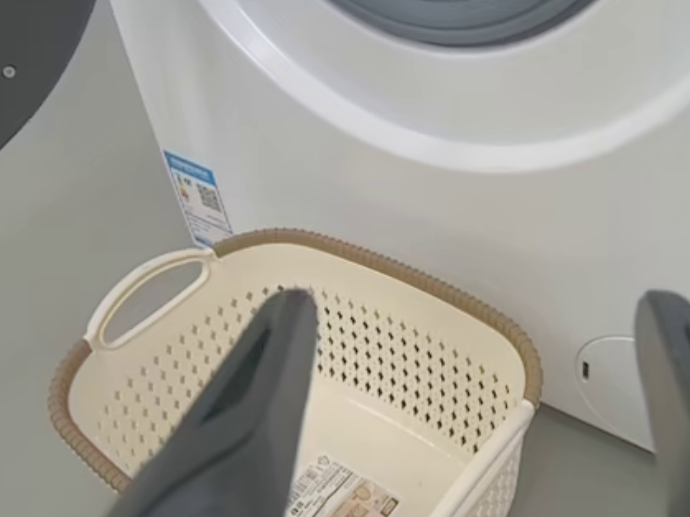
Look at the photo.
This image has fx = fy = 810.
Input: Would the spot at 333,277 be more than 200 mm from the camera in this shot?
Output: yes
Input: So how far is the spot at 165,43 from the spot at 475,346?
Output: ~323 mm
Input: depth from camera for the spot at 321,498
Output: ~579 mm
